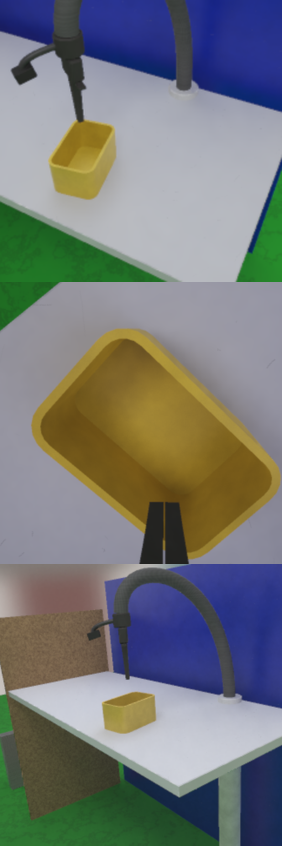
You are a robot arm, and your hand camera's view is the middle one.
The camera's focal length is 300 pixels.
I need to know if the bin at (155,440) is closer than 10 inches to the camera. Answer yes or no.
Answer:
no
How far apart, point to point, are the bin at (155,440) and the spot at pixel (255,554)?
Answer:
About 7.0 inches.
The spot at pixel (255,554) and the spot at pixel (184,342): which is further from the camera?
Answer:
The spot at pixel (255,554) sits farther back.
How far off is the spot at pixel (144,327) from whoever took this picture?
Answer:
The spot at pixel (144,327) sits about 10.9 inches away.
